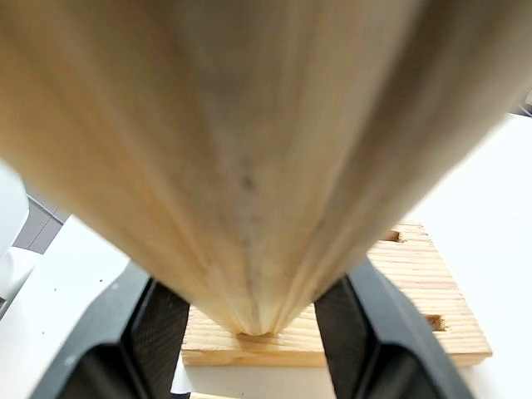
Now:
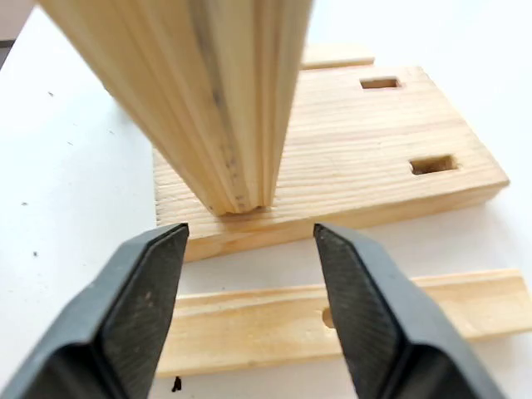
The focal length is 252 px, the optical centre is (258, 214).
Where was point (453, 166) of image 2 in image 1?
[441, 328]
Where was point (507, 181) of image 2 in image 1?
[490, 352]
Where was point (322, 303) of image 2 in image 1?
out of view
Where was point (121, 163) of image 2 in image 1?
hidden
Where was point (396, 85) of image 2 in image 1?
[397, 239]
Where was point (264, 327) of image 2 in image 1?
out of view
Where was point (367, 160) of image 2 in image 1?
hidden
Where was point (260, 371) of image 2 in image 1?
out of view
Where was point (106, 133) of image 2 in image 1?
hidden
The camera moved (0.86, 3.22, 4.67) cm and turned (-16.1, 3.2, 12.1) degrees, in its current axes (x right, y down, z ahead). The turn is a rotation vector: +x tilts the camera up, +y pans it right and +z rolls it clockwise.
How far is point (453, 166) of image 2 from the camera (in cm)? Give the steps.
In image 1: (441, 328)
Lens distortion: small
Corrected for the turn = (441, 328) rotated by (16.1, -3.2, -12.1) degrees = (421, 214)
Disparity in y = 214 - 166 = 48 px
Pixels from centre = 214 - 214 = 0 px
Depth = (focal length * move down - pixels from centre * move ahead) / disparity = (252 * 3.22 - 0 * 4.67) / 48 = (811.44 - 0) / 48 = 811.44 / 48 = 16.9 cm
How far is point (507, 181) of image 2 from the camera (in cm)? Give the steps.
In image 1: (490, 352)
Lens distortion: small
Corrected for the turn = (490, 352) rotated by (16.1, -3.2, -12.1) degrees = (463, 225)
Disparity in x = 463 - 507 = -44 px
Pixels from centre = 463 - 258 = 205 px
Depth = (focal length * move right - pixels from centre * move ahead) / disparity = (252 * 0.86 - 205 * 4.67) / (-44) = (216.72 - 957.35) / (-44) = -740.63 / (-44) = 16.8 cm
